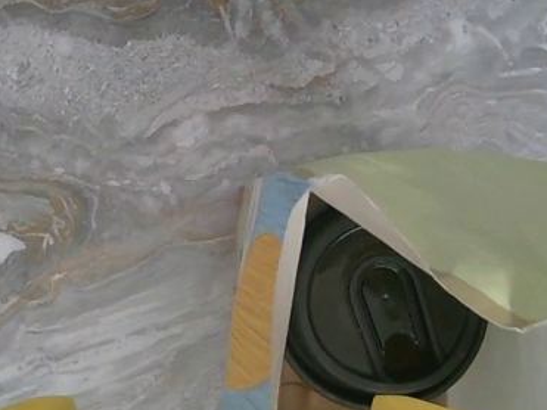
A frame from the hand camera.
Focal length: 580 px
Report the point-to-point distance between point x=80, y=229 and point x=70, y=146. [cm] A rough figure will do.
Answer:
Around 5 cm
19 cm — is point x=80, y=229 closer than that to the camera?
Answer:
No
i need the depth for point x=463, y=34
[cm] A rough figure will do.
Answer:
Around 36 cm
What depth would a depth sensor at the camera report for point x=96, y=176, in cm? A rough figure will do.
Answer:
Around 34 cm
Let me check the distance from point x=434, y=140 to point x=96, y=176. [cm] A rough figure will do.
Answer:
Around 20 cm
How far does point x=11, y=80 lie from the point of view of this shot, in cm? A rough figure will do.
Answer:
Around 34 cm
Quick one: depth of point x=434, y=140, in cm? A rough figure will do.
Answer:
Around 36 cm
